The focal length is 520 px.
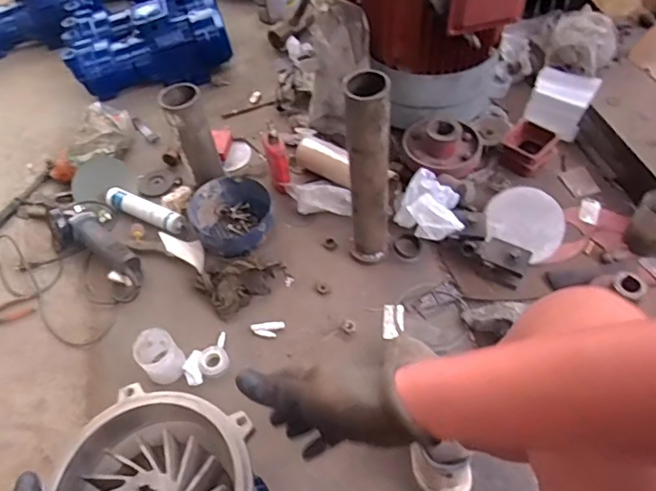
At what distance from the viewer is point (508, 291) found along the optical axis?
112.9 centimetres

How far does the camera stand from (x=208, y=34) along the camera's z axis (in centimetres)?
162.4

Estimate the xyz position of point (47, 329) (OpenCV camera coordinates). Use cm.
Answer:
(-63.8, 19.1, 117.0)

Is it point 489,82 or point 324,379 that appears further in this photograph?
point 489,82

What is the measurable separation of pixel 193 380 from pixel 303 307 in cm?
27.4

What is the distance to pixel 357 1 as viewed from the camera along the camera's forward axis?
1.404 m

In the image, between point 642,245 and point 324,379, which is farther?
point 642,245

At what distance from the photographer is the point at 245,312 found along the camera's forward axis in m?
1.138

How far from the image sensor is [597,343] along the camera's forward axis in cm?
35.1

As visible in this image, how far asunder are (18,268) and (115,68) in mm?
706

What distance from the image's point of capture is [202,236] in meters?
1.188

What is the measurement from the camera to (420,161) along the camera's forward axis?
132.7 cm

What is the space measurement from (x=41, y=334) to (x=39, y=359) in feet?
0.206

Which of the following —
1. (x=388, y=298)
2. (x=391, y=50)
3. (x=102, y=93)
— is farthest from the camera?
(x=102, y=93)

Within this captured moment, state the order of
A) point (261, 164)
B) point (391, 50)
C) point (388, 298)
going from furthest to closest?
point (261, 164)
point (391, 50)
point (388, 298)

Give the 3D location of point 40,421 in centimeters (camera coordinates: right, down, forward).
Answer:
(-58.3, 35.7, 104.0)

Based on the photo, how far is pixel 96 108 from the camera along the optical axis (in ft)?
4.867

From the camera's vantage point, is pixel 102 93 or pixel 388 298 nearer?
pixel 388 298

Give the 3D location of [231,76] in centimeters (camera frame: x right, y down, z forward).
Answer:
(-31.8, -55.8, 173.3)

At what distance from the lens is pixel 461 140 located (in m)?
1.314

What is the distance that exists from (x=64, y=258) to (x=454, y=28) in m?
1.051

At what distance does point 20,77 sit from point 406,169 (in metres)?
1.463

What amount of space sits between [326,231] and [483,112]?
63.2cm
